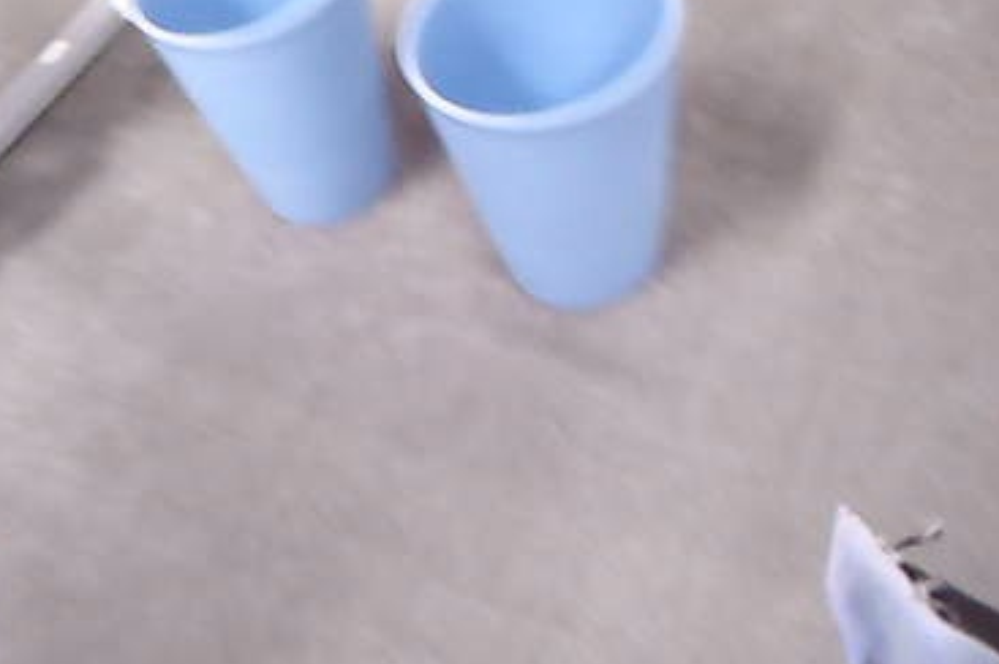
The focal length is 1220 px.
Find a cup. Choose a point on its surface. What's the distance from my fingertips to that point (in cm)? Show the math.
Where the fingertips would meet: at (423, 569), depth ≈ 13.4 cm
Cup: at (540, 50), depth ≈ 40.9 cm
Ahead = object depth - fingertip depth = 40.9 - 13.4 = 27.5 cm
Right of the fingertips ≈ 3.9 cm
Down from the fingertips ≈ -12.0 cm
Straight-line distance = √(ahead² + right² + down²) = √(27.5² + 3.9² + (-12.0)²) = 30.3 cm
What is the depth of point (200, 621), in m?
0.397
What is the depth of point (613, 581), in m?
0.372
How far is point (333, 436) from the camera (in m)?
0.426
